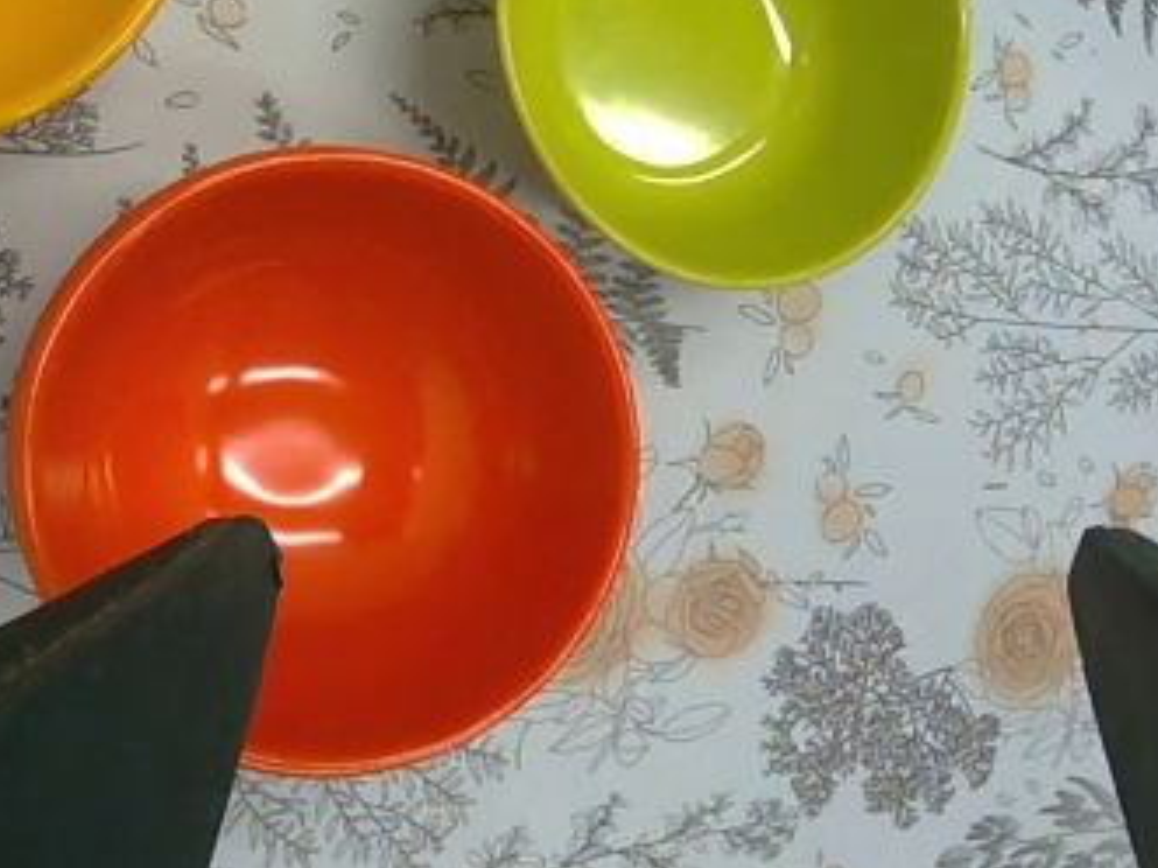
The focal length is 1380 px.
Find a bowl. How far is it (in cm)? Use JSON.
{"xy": [334, 344], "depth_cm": 28.2}
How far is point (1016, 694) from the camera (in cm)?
40.5
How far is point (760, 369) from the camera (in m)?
0.357
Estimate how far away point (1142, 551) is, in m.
0.134
